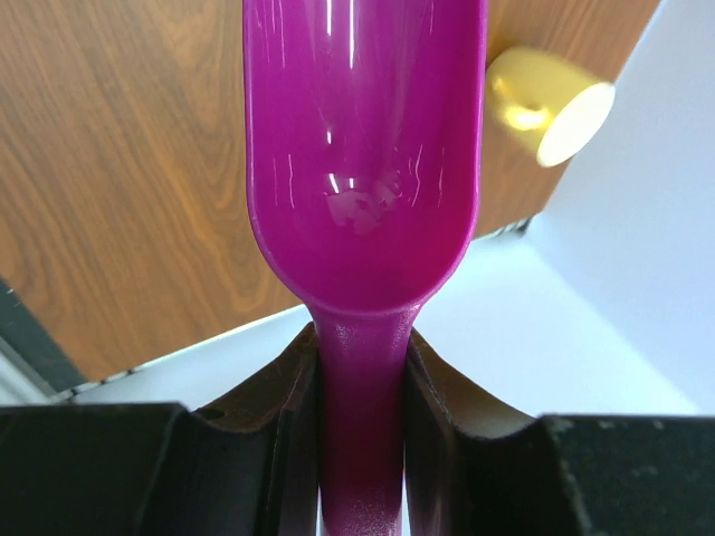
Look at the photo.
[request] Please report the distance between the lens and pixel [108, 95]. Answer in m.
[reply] 0.280
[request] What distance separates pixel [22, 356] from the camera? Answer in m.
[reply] 0.400
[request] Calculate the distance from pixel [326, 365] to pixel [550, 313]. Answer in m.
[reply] 0.668
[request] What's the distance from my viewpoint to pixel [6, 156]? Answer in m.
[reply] 0.276
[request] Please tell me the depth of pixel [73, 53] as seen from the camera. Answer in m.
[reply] 0.254
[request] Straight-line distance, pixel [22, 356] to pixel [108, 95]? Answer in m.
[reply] 0.272
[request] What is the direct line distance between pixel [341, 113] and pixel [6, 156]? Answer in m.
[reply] 0.283
